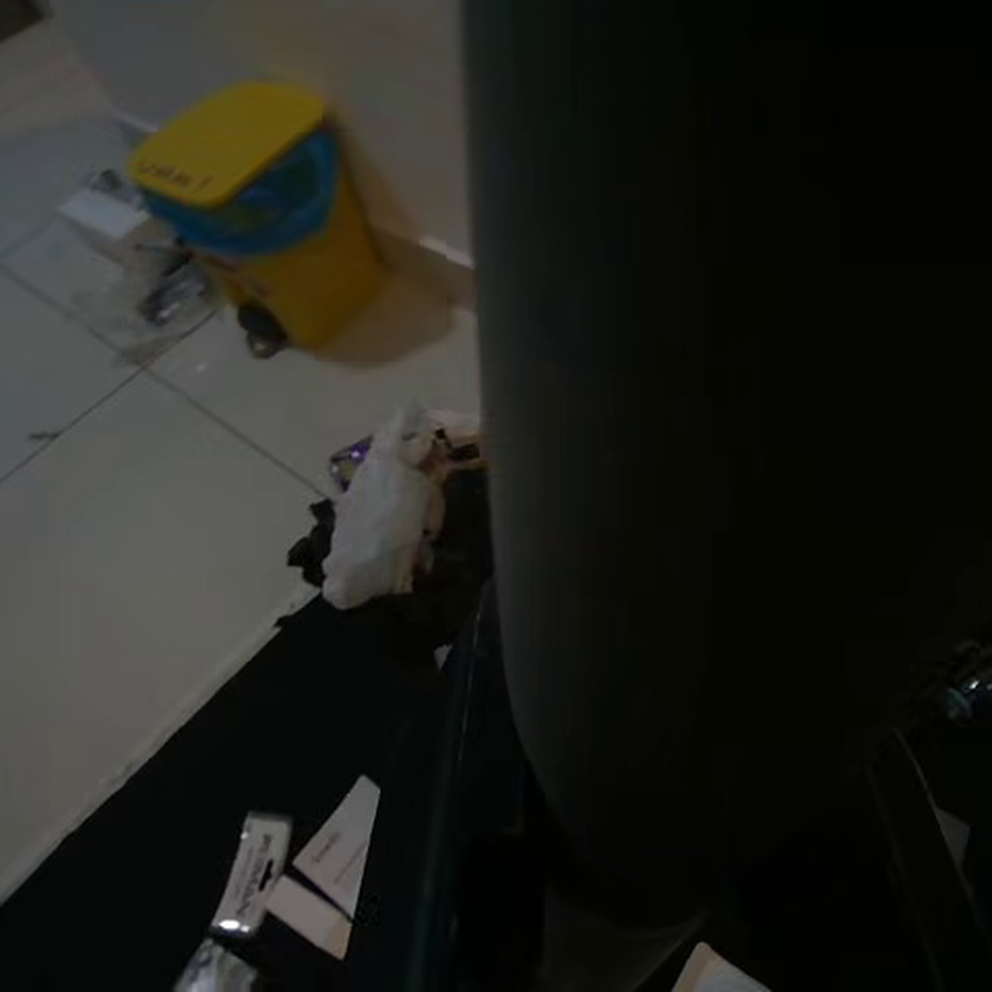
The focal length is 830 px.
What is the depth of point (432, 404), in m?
0.82
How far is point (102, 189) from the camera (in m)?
1.04
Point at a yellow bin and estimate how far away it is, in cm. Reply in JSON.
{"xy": [244, 174], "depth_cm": 76.9}
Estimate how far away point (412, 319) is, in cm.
89.5
